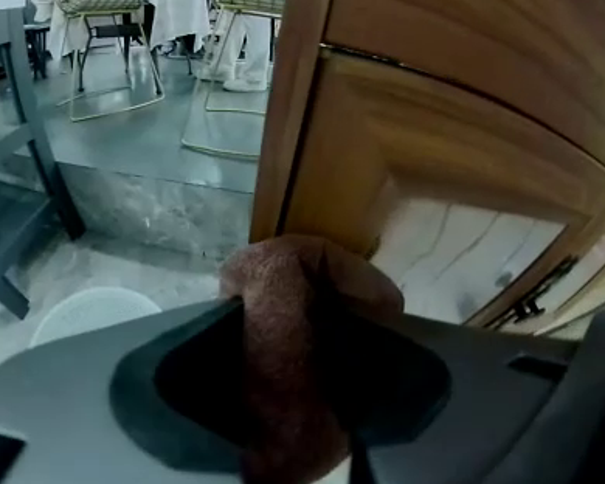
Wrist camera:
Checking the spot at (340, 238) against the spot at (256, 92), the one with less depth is the spot at (340, 238).
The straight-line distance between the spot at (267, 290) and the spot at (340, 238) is five centimetres.
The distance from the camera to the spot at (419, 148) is eight centimetres.
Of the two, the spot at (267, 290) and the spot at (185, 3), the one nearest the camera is the spot at (267, 290).
